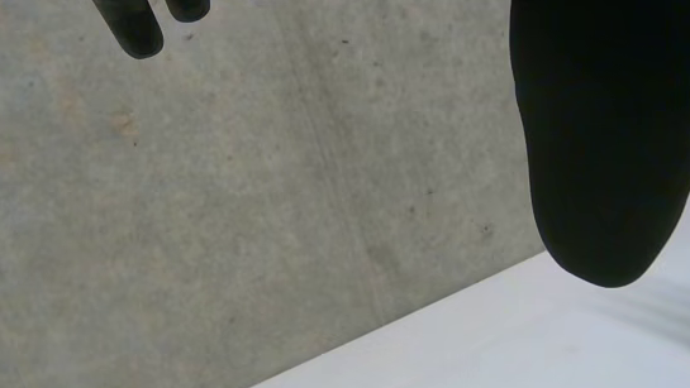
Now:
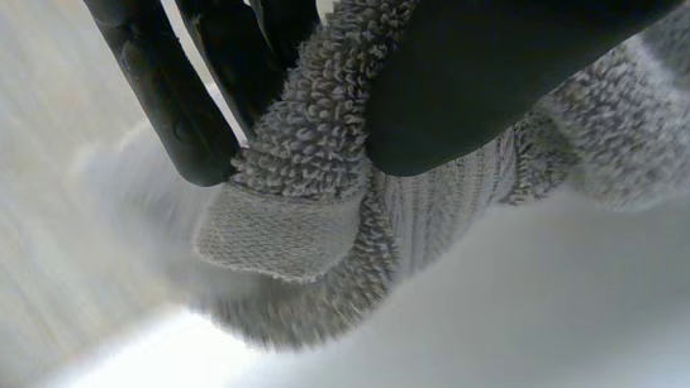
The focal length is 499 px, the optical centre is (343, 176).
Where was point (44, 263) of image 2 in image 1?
[46, 345]
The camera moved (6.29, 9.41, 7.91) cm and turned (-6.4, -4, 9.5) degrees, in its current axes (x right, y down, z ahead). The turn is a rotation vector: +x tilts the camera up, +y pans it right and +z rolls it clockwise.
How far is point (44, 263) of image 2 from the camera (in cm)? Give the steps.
Match in image 1: (46, 345)
Lens distortion: small
With the camera's turn undone = (46, 345) rotated by (6.4, 4, -9.5) degrees = (125, 321)
Disparity in x = 125 − 44 = 81 px
Pixels from centre = 125 − 343 = -218 px
Depth = (focal length × move right − pixels from centre × move ahead) ÷ disparity = (499 × 6.29 − (-218) × 7.91) ÷ 81 = (3138.71 − (-1724.38)) ÷ 81 = 4863.09 ÷ 81 = 60.0 cm
